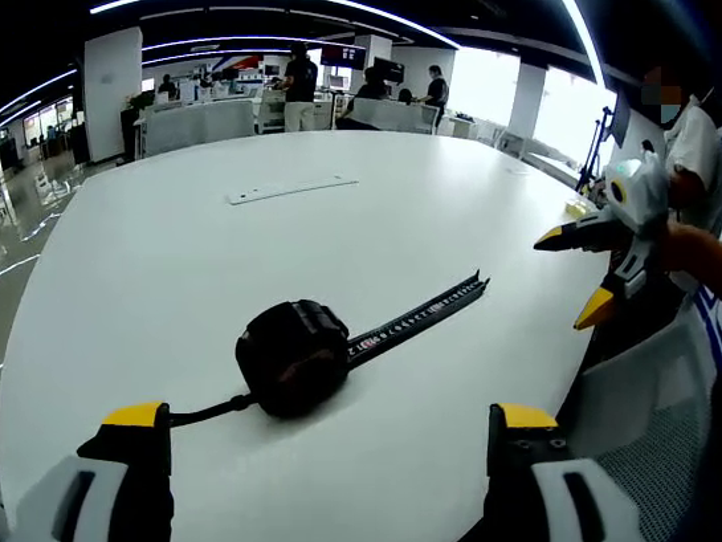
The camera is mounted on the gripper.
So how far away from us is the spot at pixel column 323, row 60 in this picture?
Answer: Around 2.861 meters.
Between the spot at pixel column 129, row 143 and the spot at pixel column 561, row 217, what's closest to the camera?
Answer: Should be the spot at pixel column 561, row 217.
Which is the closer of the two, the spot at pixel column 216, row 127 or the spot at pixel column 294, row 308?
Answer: The spot at pixel column 294, row 308 is in front.
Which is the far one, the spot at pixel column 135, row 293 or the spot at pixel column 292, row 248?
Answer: The spot at pixel column 292, row 248 lies farther out.
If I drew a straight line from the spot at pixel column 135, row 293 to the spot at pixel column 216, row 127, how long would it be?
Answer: Looks like 0.898 meters.
